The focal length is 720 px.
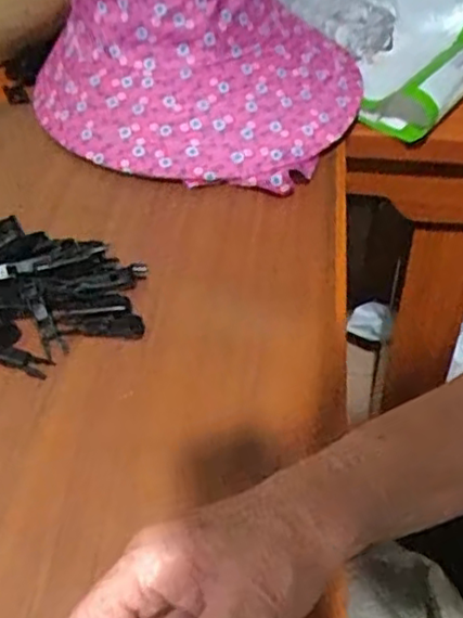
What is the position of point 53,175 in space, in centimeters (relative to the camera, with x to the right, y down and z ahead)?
(-15.1, -11.4, 62.2)

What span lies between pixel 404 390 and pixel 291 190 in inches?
15.84

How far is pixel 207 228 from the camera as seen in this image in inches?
22.75

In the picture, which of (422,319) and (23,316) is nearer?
(23,316)

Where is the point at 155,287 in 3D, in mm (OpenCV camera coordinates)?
(-54, -15, 520)

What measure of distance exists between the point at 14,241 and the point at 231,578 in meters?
0.322

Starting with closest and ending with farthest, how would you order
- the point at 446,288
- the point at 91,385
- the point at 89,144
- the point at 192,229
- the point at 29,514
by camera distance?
the point at 29,514 < the point at 91,385 < the point at 192,229 < the point at 89,144 < the point at 446,288

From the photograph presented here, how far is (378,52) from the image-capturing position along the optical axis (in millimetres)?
761

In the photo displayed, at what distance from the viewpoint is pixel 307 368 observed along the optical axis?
1.577 ft

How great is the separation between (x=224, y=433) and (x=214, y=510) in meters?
0.159

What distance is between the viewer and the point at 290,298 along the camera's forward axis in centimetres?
52.7

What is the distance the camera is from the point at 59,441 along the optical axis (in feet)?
1.425

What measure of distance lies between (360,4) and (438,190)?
0.697 ft

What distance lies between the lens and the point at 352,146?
69.3 centimetres

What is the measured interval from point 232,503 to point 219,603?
40 millimetres

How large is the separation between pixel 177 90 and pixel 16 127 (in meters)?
0.148

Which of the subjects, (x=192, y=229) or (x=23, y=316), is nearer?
(x=23, y=316)

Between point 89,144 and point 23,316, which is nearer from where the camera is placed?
point 23,316

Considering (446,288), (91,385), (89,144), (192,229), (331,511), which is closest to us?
(331,511)

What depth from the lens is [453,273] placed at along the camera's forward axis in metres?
0.830

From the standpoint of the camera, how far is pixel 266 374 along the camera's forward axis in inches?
18.68

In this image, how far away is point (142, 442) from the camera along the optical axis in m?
0.436

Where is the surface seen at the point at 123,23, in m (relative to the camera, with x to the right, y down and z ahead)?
(-0.094, -0.249, 0.632)
